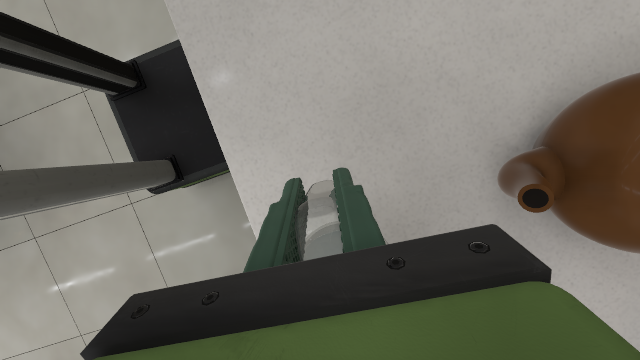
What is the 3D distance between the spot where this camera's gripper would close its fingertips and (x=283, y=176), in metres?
0.10

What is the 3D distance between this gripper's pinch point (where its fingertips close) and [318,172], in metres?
0.09

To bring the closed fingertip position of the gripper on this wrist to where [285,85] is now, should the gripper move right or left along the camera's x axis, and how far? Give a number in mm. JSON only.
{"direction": "left", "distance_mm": 36}

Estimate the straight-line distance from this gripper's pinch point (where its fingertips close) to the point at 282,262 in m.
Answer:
0.09

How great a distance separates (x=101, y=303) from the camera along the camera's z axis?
1340 mm

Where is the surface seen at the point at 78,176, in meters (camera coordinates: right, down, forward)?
(-0.551, -0.008, 0.588)

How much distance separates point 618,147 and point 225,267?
136.9 centimetres

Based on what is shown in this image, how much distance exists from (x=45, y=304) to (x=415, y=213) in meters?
1.99

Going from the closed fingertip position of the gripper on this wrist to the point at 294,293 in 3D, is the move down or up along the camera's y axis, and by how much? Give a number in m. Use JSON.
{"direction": "down", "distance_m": 0.022}

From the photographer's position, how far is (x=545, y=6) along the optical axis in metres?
0.24

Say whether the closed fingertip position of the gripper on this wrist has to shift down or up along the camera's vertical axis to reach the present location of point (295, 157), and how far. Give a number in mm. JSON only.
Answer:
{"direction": "up", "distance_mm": 30}

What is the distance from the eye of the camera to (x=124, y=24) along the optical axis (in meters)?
1.16

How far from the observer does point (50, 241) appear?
51.69 inches

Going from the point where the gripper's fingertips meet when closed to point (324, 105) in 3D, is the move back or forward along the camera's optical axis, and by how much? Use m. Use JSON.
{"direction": "forward", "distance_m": 0.082}

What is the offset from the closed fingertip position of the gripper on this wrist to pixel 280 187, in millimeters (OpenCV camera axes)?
(-43, 2, 96)

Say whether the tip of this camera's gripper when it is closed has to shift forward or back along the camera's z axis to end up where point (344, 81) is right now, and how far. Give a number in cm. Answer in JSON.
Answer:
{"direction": "forward", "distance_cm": 7.8}

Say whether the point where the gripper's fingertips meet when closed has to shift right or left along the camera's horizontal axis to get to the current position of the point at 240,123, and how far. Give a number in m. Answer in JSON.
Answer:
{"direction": "left", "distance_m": 0.085}

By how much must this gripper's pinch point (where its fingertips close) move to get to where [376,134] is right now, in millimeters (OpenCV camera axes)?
(59, -54, 83)

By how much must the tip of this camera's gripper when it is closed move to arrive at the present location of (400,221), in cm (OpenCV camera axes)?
(8.7, 3.9, 9.3)

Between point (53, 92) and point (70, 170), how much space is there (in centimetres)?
102.7
